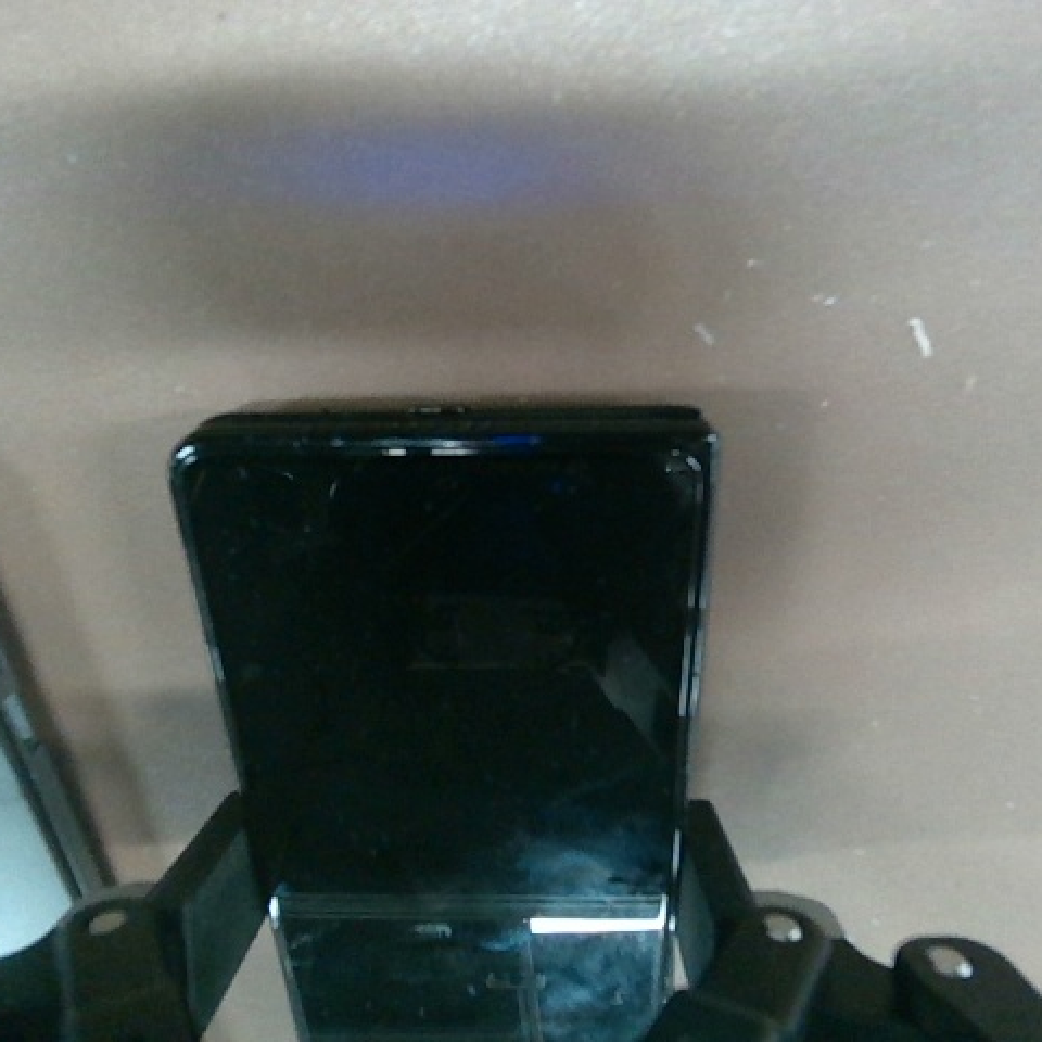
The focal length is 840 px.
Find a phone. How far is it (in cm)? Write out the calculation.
Location: (452, 598)
Endpoints: (229, 723), (689, 723)
Size in pixels = 689 - 229 = 460 px
Actual size ~ 7.0 cm
Distance = focal length * actual size / size in pixels = 840 * 7.0 / 460 = 12.8 cm
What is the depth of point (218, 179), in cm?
10.5
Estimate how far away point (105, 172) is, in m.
0.104
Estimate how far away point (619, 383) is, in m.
0.116
